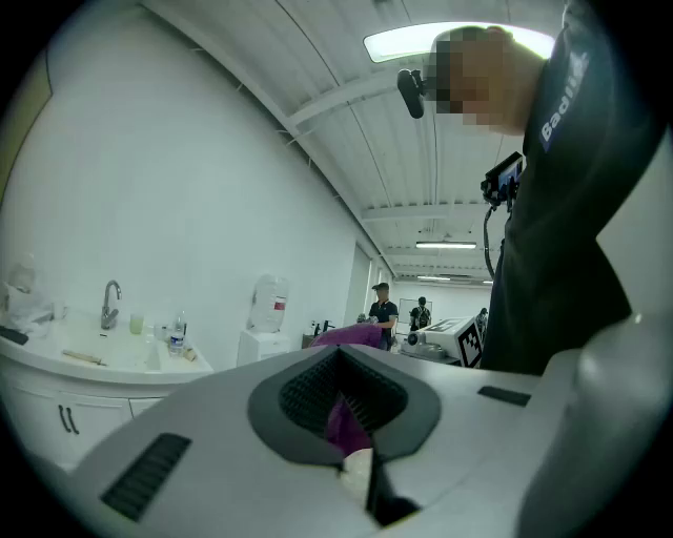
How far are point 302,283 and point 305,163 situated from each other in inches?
55.20

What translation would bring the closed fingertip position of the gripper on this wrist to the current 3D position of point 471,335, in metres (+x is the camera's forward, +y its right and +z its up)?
(0.051, 0.169, -0.035)

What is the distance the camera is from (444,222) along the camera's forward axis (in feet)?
8.18

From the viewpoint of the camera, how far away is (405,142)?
1346 mm

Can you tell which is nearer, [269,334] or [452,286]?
[269,334]

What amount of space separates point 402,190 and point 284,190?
1640 mm

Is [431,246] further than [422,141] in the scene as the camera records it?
Yes

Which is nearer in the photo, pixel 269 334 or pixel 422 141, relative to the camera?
pixel 269 334

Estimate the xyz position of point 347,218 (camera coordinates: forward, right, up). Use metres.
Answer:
(2.612, 0.191, 0.847)

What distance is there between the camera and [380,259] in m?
4.33

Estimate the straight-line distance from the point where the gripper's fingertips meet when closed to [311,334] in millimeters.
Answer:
1902

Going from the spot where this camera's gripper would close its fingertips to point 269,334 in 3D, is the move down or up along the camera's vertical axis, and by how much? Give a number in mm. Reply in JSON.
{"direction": "down", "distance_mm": 456}

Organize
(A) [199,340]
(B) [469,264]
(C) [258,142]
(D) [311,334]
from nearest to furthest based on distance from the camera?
(A) [199,340]
(C) [258,142]
(D) [311,334]
(B) [469,264]

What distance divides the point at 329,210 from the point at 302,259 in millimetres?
860

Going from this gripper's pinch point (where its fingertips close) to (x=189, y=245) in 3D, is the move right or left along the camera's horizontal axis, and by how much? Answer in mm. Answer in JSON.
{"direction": "left", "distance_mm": 931}

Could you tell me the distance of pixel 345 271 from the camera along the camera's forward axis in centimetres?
260.4

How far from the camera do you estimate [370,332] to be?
156 millimetres

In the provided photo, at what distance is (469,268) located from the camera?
389.5cm

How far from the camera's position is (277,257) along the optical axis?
1.42 metres

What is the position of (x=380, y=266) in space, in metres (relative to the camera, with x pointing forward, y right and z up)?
(4.411, 1.247, 0.044)

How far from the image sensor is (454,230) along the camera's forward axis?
2.66 metres

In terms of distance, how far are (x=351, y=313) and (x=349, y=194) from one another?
7.581ft

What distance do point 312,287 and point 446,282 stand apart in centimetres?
466.8

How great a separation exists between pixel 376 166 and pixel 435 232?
1991 millimetres

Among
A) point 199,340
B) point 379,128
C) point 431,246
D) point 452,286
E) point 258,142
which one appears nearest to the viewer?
point 199,340

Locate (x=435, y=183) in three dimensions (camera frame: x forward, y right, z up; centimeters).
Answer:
(176.0, 132.2, 112.6)

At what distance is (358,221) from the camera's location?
9.817ft
